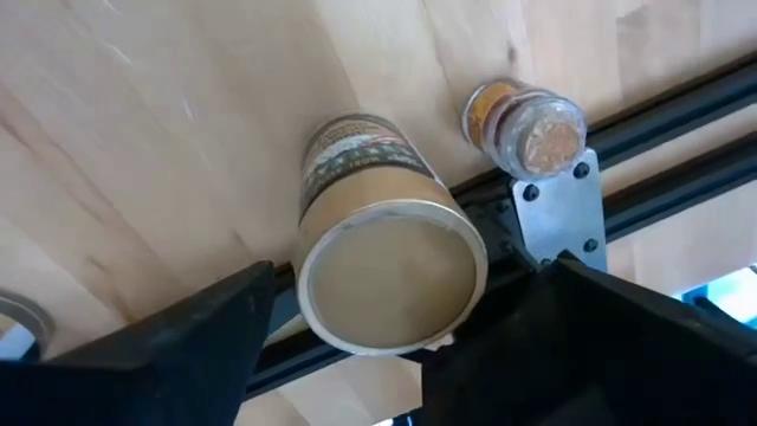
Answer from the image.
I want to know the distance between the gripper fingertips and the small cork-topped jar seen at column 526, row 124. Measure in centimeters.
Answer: About 9.3 cm straight-line.
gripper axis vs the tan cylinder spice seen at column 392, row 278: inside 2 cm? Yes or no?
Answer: yes
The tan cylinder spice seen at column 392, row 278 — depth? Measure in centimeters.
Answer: 11.6 cm, roughly.
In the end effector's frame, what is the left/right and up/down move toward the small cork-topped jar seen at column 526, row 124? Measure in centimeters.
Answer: It's 5.3 cm right and 3.3 cm up.
